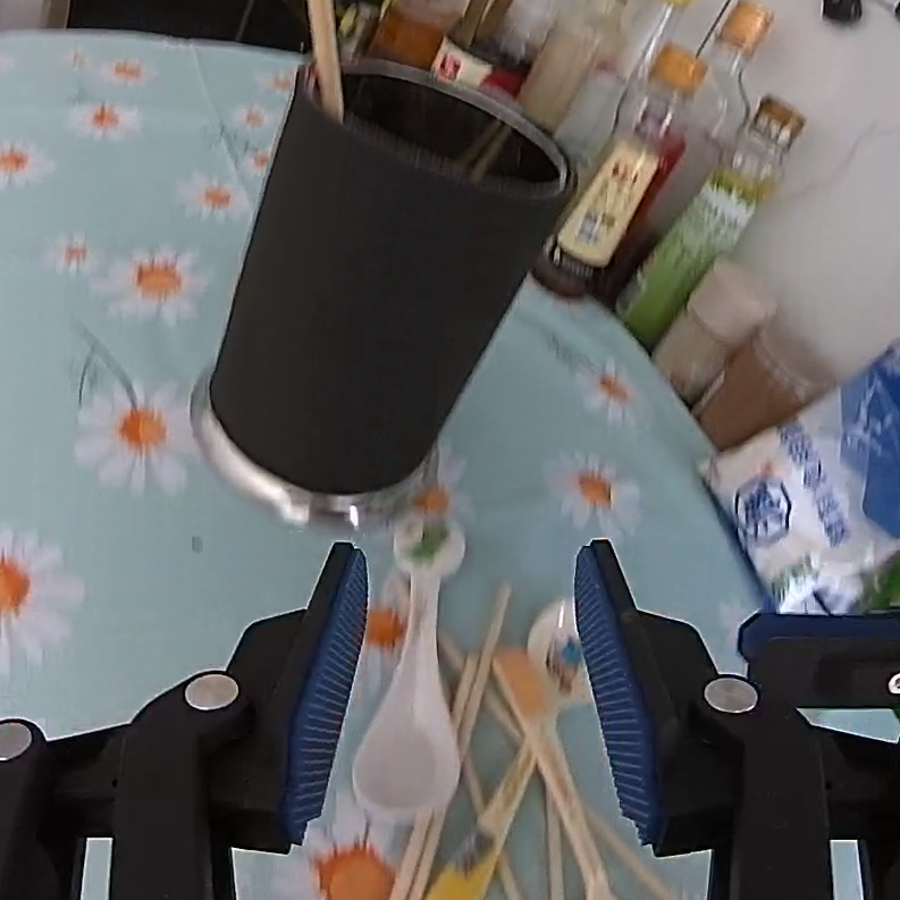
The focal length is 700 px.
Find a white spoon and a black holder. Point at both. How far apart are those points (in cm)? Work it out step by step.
White spoon: pixel (405, 768), depth ~ 22.5 cm
Black holder: pixel (380, 277), depth ~ 21.7 cm
Difference across the image ~ 17.2 cm
Depth difference = 22.5 - 21.7 = 0.8 cm
Straight-line distance = sqrt(difference across the image**2 + depth difference**2) = sqrt(17.2**2 + 0.8**2) = 17.2 cm
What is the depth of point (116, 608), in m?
0.222
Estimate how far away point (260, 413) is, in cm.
26.6
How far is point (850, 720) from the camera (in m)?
0.321
